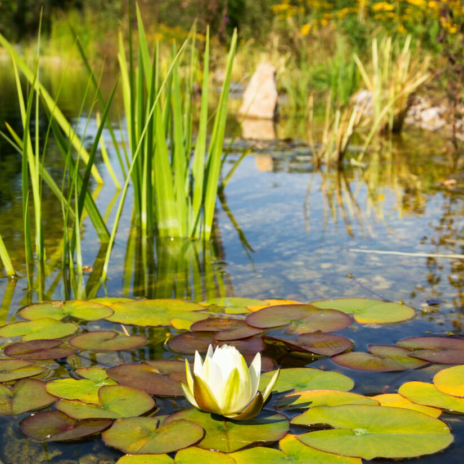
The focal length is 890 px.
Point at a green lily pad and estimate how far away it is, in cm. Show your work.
Position in the image: (373, 432)
Edge pixels: (292, 422), (453, 437)
Span in the image = √((453 − 292)² + (437 − 422)²) = 162 px
True span ≈ 18.3 cm
Distance = focal length × true span / span in the image = 890 × 18.3 / 162 = 100.5 cm
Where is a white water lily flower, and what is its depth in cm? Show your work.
Position in the image: (226, 384)
Edge pixels: (186, 372), (269, 394)
Span in the image = √((269 − 186)² + (394 − 372)²) = 86 px
True span ≈ 9.7 cm
Distance = focal length × true span / span in the image = 890 × 9.7 / 86 = 100.4 cm
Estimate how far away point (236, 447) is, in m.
0.98
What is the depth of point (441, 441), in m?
0.98
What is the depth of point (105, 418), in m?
1.04
